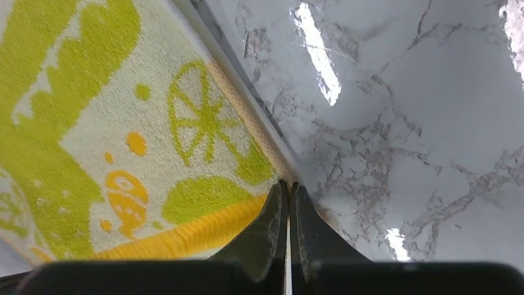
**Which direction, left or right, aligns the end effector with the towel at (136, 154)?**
left

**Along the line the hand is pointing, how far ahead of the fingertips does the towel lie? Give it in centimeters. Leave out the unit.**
3

